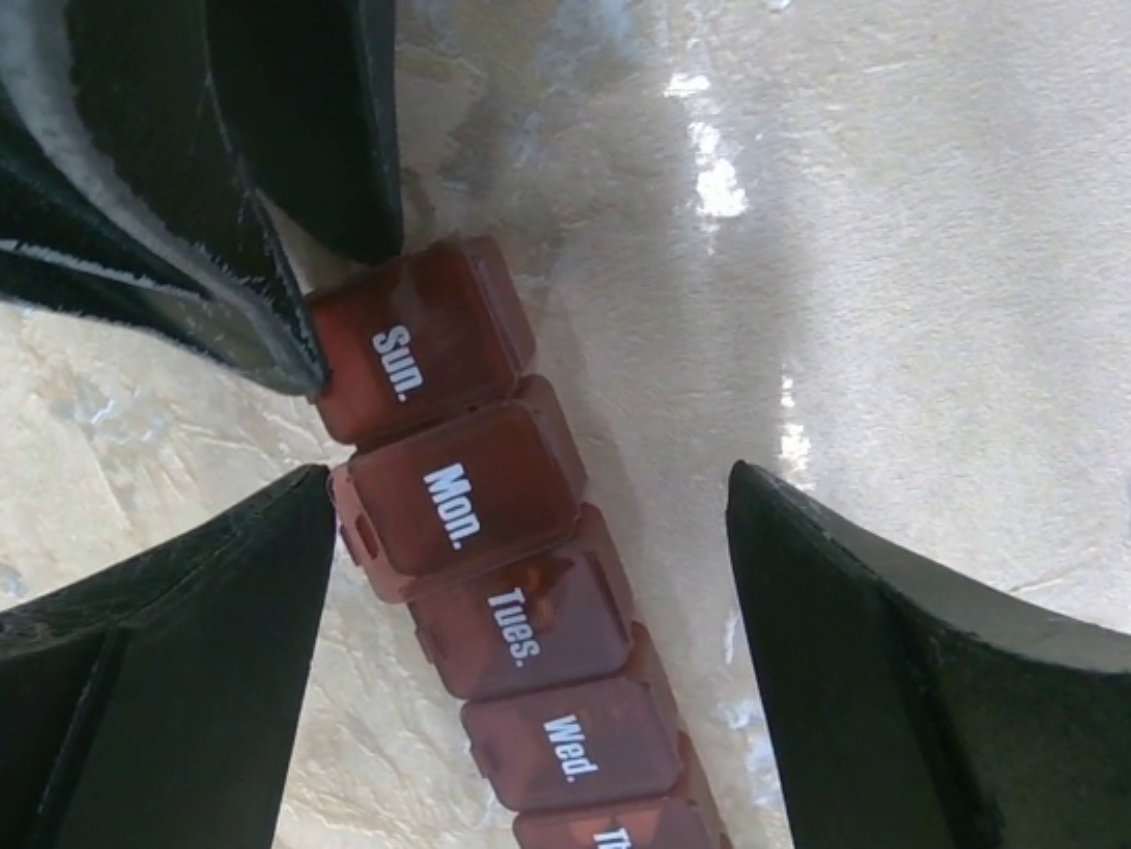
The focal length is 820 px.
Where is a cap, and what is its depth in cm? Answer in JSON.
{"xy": [426, 339], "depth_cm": 14.1}
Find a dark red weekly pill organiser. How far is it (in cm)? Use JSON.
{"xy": [467, 526], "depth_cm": 14.5}
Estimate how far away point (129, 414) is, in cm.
17.6
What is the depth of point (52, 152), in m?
0.061
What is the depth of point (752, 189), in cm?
15.2
